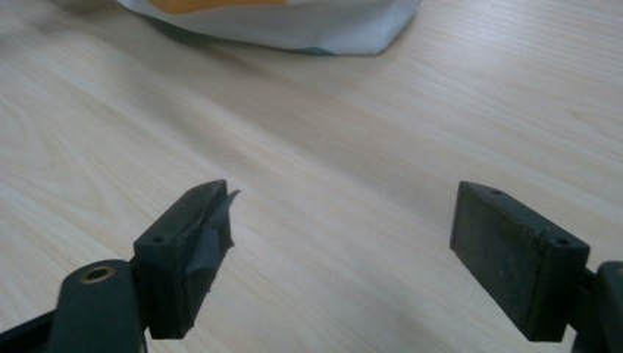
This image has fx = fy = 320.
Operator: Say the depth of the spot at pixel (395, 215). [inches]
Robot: The z-distance from the camera to the spot at pixel (395, 215) is 5.8 in.
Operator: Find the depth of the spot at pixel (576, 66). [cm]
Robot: From the viewpoint of this photo, the spot at pixel (576, 66) is 20.6 cm away.
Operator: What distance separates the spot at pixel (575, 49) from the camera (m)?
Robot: In camera coordinates, the spot at pixel (575, 49) has a depth of 0.216 m.
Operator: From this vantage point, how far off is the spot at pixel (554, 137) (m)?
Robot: Looking through the camera, the spot at pixel (554, 137) is about 0.170 m away.
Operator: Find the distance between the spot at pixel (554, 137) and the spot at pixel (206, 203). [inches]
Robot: The actual distance between the spot at pixel (554, 137) and the spot at pixel (206, 203) is close to 7.2 in.
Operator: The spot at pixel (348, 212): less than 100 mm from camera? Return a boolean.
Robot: False
